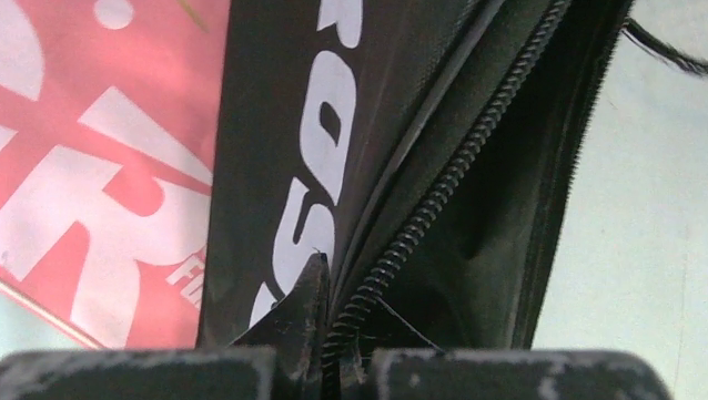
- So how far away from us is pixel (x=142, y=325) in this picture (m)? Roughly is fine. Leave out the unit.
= 0.23
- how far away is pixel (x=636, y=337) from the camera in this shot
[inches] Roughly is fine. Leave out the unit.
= 13
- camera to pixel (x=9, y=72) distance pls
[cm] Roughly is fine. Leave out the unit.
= 20
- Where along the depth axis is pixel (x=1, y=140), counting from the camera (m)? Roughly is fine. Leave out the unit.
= 0.20
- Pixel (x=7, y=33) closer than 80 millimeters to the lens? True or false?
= false
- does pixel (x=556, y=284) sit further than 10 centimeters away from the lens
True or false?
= true
